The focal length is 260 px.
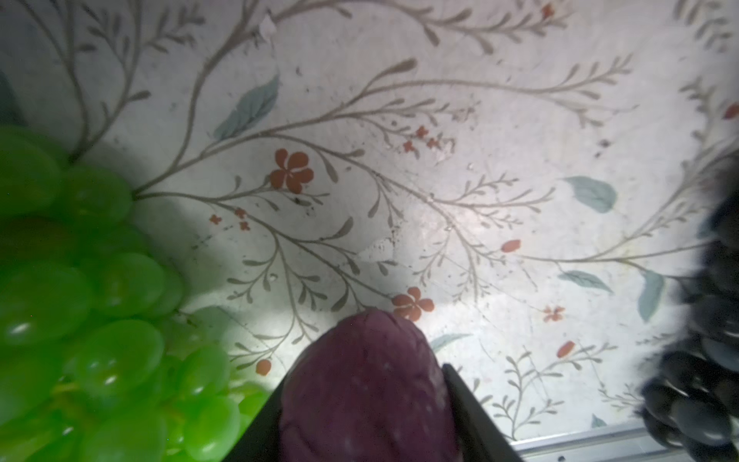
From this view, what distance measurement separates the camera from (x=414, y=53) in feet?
0.266

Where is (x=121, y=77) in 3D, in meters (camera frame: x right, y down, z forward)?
(-0.076, -0.044, 0.079)

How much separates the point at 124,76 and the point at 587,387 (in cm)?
24.5

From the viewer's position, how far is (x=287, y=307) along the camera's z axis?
0.114 metres

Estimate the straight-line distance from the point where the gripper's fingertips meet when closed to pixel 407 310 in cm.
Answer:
3.5

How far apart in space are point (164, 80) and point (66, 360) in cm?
7.7

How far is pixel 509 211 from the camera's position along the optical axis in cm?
10.3

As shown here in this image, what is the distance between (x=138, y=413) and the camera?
0.075m

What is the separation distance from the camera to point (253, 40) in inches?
3.05

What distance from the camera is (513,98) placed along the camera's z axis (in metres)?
0.088

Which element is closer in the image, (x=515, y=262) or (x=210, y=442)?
(x=210, y=442)

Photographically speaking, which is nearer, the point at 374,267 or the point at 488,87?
the point at 488,87

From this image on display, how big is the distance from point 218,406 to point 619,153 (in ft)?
0.570

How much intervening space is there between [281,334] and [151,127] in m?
0.089

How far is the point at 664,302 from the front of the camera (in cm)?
12.6

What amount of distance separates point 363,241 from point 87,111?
0.098 m

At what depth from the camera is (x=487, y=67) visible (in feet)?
0.275

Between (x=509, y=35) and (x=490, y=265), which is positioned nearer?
(x=509, y=35)

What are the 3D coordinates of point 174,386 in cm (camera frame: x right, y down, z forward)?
(-6.8, 5.1, 9.0)

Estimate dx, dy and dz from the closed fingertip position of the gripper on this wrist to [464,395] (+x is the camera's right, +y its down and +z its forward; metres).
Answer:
(0.026, -0.010, -0.024)

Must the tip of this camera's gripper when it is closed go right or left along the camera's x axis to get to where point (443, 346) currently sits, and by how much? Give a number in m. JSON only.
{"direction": "right", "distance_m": 0.037}

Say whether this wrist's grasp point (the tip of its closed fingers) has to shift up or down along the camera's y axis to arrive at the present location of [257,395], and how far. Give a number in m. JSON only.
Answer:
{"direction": "down", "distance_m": 0.026}

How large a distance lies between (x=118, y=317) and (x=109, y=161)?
0.162 feet

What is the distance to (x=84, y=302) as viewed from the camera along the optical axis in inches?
2.63

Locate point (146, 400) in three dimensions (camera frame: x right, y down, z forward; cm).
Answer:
(-6.7, 4.8, 7.8)
